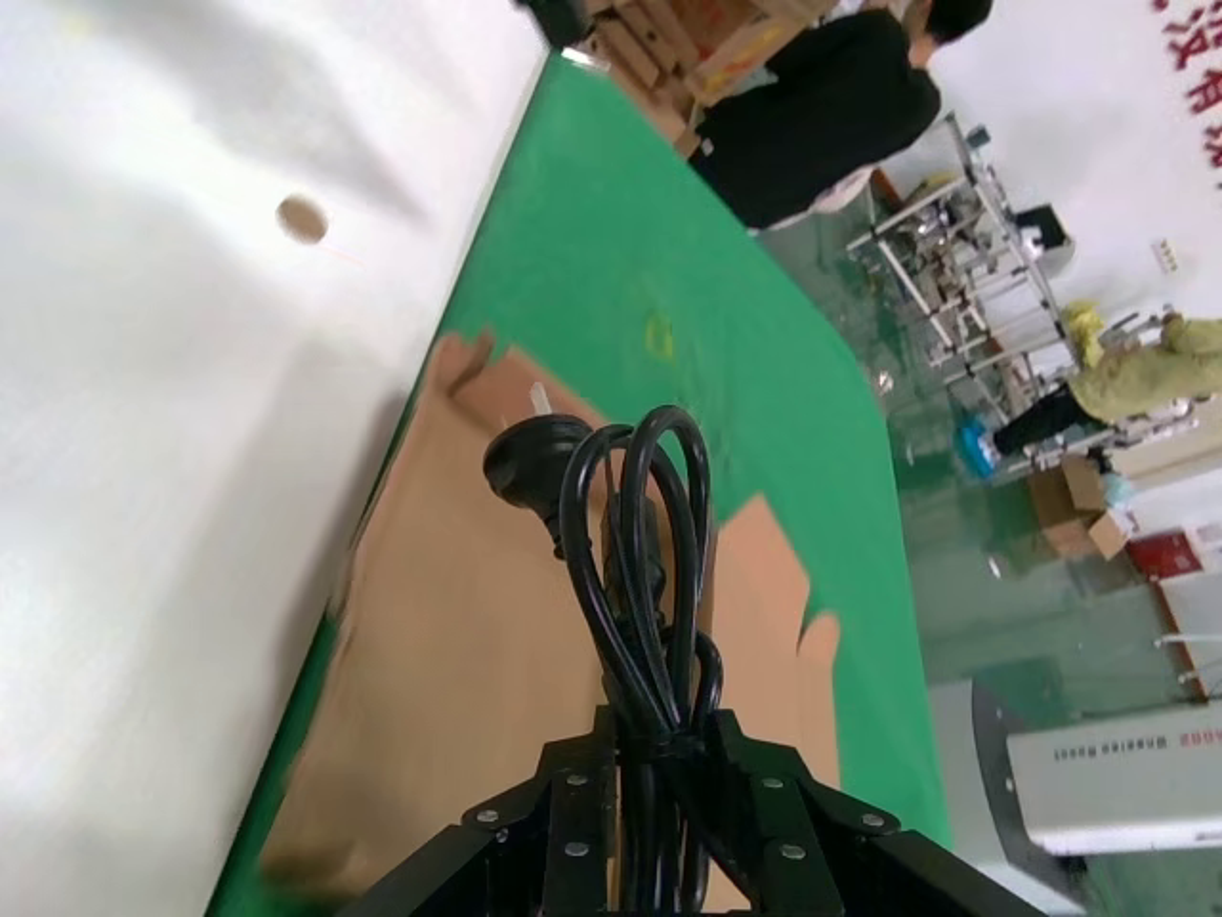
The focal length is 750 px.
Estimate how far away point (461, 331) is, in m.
0.45
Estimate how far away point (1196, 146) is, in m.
4.31
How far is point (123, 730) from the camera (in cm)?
25.1
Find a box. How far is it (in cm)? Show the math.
Position in the image: (1079, 526)
Opposite edges: (1053, 468), (1096, 553)
Apparent size = sqrt((1096 - 1053)^2 + (553 - 468)^2) = 95 px
Actual size ≈ 63.9 cm
Depth = focal length * actual size / apparent size = 750 * 63.9 / 95 = 504.5 cm
